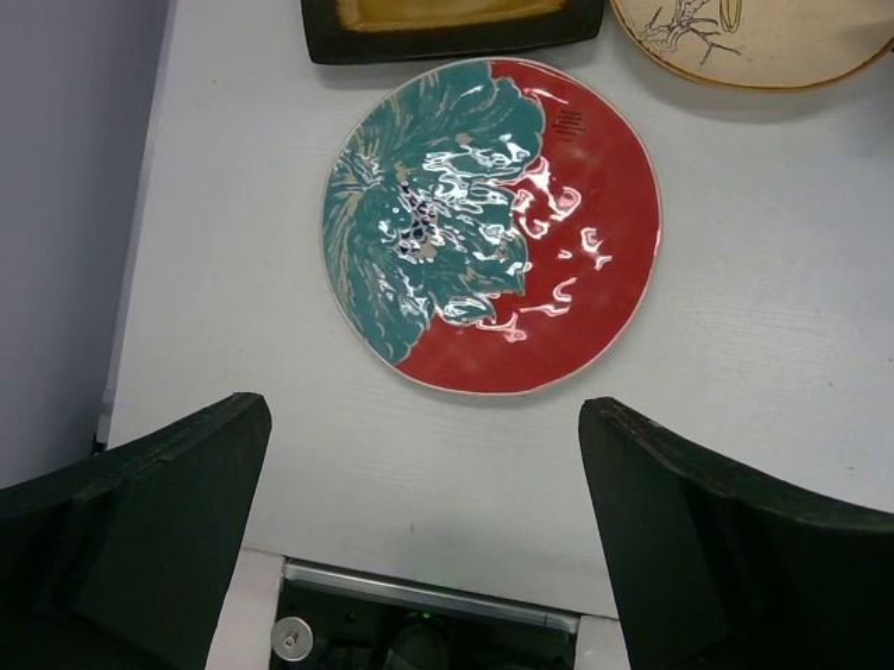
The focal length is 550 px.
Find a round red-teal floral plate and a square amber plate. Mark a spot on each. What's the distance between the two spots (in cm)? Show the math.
Round red-teal floral plate: pixel (492, 208), depth ≈ 35.6 cm
Square amber plate: pixel (349, 31), depth ≈ 35.8 cm
Gap in the image plane ≈ 15.1 cm
Depth gap = 35.8 - 35.6 = 0.2 cm
Distance = sqrt(gap in the image plane^2 + depth gap^2) = sqrt(15.1^2 + 0.2^2) = 15.1 cm
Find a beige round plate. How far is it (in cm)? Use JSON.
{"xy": [734, 42], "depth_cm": 34.2}
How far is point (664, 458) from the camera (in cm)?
9.7
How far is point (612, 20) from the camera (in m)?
0.358
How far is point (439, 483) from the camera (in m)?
0.368
